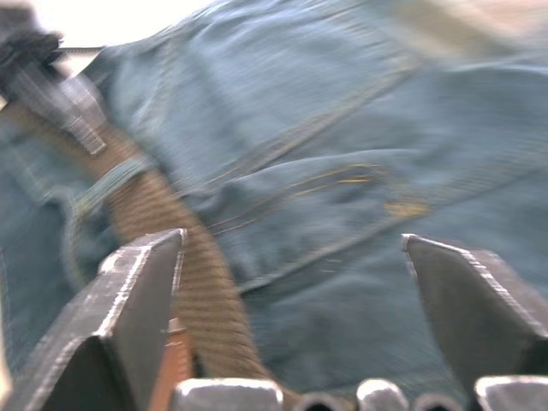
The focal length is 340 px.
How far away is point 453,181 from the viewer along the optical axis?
0.629 feet

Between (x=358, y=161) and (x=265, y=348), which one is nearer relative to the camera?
(x=265, y=348)

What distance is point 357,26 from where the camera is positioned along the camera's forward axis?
0.263m

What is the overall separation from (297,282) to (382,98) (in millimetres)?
138

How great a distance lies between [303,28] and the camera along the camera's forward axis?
0.265 m

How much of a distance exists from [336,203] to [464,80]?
13.1 cm

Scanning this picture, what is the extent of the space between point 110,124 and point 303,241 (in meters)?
0.156

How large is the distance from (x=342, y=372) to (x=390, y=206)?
0.089m

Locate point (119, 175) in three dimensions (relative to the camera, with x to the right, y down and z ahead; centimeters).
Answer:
(-9.2, -1.8, 19.8)

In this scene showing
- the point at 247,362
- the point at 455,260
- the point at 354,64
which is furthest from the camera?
the point at 354,64

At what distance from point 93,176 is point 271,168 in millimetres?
113

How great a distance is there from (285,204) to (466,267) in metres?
0.121

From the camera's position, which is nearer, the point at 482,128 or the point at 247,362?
the point at 247,362

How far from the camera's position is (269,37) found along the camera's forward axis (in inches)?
10.34

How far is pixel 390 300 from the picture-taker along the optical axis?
0.165 m

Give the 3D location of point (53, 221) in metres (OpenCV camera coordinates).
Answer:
(-0.133, 0.009, 0.200)

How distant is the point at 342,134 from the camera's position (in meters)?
0.213

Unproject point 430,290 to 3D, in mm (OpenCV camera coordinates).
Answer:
(43, 23, 93)

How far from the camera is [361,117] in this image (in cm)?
21.9

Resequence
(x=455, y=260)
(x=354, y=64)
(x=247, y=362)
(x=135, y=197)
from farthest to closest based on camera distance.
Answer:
(x=354, y=64), (x=135, y=197), (x=247, y=362), (x=455, y=260)

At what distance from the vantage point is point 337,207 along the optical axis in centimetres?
18.7

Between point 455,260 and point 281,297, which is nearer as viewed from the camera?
point 455,260

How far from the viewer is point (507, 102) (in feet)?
0.691
